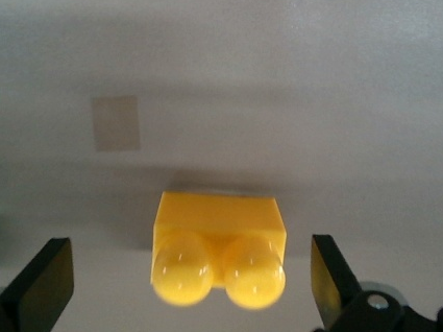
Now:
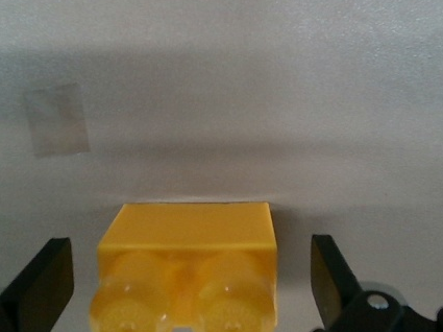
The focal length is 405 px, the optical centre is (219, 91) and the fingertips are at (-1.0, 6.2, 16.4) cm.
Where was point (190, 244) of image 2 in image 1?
[220, 227]
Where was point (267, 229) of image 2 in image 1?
[277, 218]
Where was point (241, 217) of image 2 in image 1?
[257, 208]
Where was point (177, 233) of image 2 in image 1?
[210, 218]
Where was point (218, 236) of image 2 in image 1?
[240, 222]
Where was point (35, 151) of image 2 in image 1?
[96, 146]
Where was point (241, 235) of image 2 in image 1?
[258, 222]
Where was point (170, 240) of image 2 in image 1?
[206, 224]
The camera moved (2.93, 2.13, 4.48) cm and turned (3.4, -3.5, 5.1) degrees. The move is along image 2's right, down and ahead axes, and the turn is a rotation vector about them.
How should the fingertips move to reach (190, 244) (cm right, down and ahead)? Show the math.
Match in image 1: (220, 227)
Lens distortion: small
Without the rotation = (220, 227) rotated by (-3.4, 3.5, -5.1) degrees = (259, 253)
Disparity in x = 259 - 190 = 69 px
Pixels from centre = 259 - 219 = 40 px
Depth = (focal length × move right - pixels from centre × move ahead) / disparity = (405 × 2.93 - 40 × 4.48) / 69 = (1186.65 - 179.2) / 69 = 1007.45 / 69 = 14.6 cm
Right of the camera = (x - centre x) × depth / focal length = (190 - 219) × 14.6 / 405 = -1.0 cm
Down from the camera = (y - centre y) × depth / focal length = (244 - 91) × 14.6 / 405 = 5.5 cm
Offset = (right, down, depth) - fingertips = (-1.0, 5.5, 14.6) - (-1.0, 6.2, 16.4) = (0.0, -0.7, -1.8) cm
Would closing now pinch that exact spot? yes
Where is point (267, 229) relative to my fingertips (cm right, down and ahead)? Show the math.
Match in image 1: (277, 218)
Lens distortion: small
Without the rotation = (277, 218) rotated by (-3.4, 3.5, -5.1) degrees = (317, 240)
Disparity in x = 317 - 267 = 50 px
Pixels from centre = 317 - 219 = 98 px
Depth = (focal length × move right - pixels from centre × move ahead) / disparity = (405 × 2.93 - 98 × 4.48) / 50 = (1186.65 - 439.04) / 50 = 747.61 / 50 = 15.0 cm
Right of the camera = (x - centre x) × depth / focal length = (267 - 219) × 15.0 / 405 = 1.8 cm
Down from the camera = (y - centre y) × depth / focal length = (229 - 91) × 15.0 / 405 = 5.1 cm
Offset = (right, down, depth) - fingertips = (1.8, 5.1, 15.0) - (-1.0, 6.2, 16.4) = (2.8, -1.1, -1.4) cm
Would closing now pinch that exact spot? maybe
